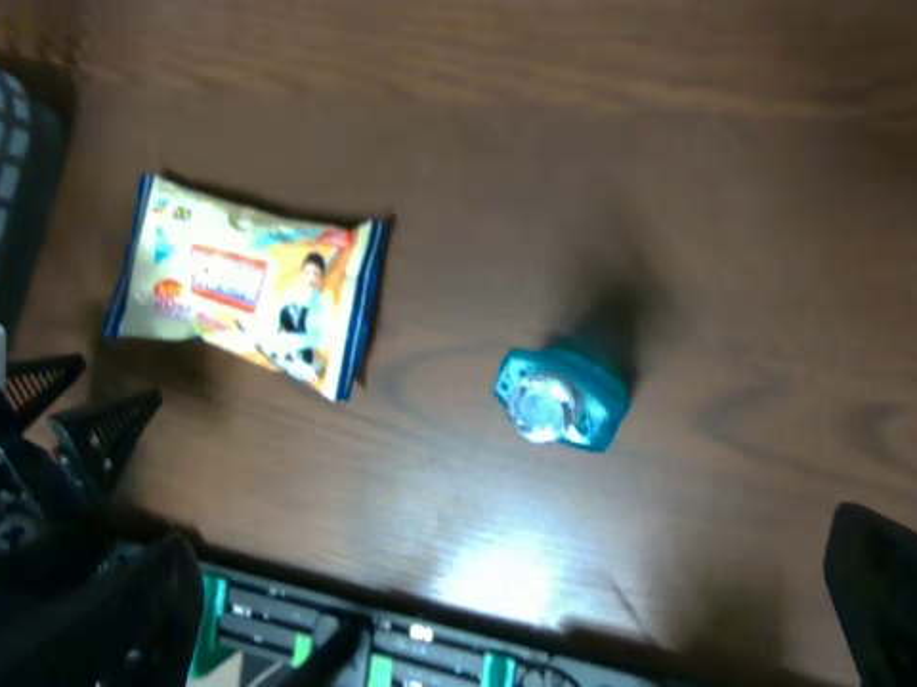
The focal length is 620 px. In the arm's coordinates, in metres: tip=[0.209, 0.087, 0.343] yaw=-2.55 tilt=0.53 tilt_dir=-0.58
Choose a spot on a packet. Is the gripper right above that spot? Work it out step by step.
Packet: pixel (251, 279)
Spot straight below the gripper: (592, 435)
Gap right in the picture: about -0.254 m
Gap up in the picture: about 0.099 m
Picture right, in the arm's axes = (cos(yaw), sin(yaw)) = (cos(-2.55), sin(-2.55)) = (-0.830, -0.558)
Picture up, in the arm's axes = (-sin(yaw), cos(yaw)) = (0.558, -0.830)
Move = gap right * picture right + gap up * picture up = -0.254 * (-0.830, -0.558) + 0.099 * (0.558, -0.830) = (0.266, 0.060) m
Goal = tip + move = (0.209, 0.087) + (0.266, 0.060) = (0.475, 0.147) m
Distance to move = sqrt(0.266^2 + 0.060^2) = 0.273 m
Lined up (within 0.02 m)? 0.273 >= 0.02, so no
